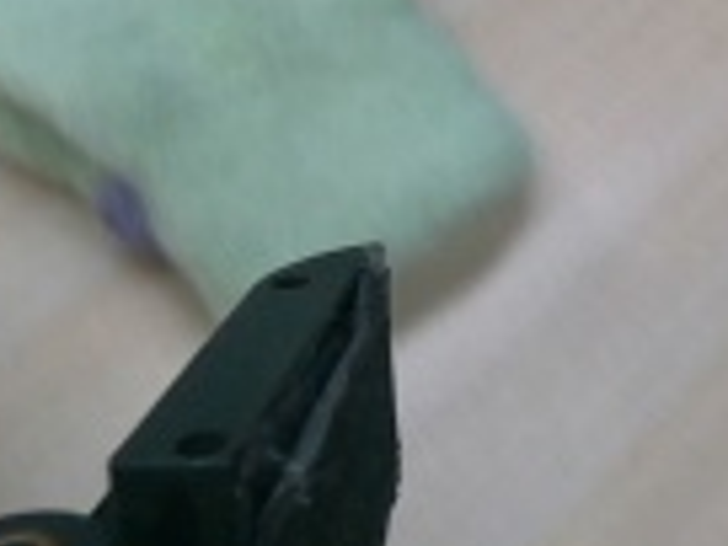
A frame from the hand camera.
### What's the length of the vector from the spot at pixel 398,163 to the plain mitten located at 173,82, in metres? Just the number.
0.039

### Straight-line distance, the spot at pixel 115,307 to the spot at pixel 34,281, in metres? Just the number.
0.014

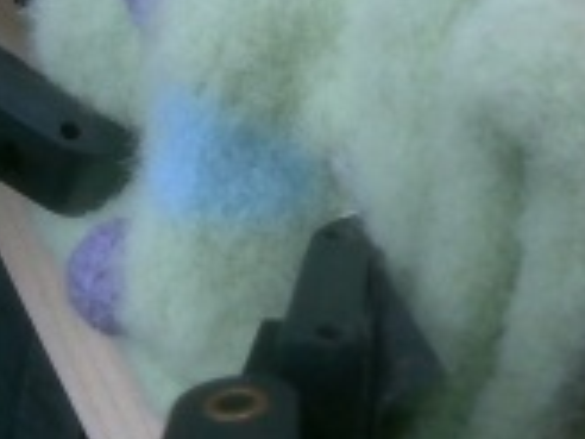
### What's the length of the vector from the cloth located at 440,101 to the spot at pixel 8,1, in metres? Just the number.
0.170

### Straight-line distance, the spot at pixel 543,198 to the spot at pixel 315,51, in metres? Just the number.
0.051

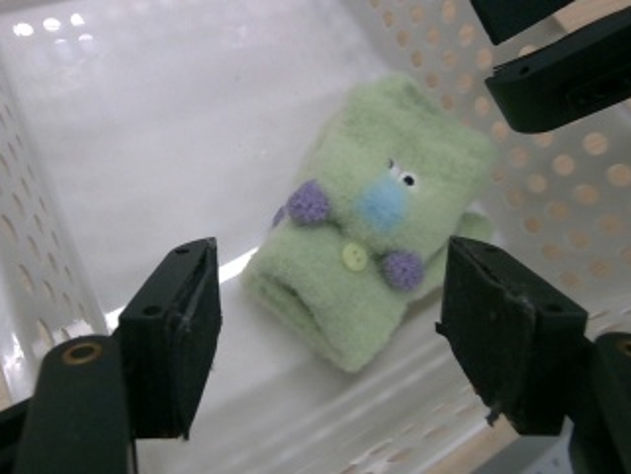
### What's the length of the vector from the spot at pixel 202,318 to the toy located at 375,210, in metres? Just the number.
0.096

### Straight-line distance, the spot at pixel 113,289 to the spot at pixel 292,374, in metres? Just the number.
0.084

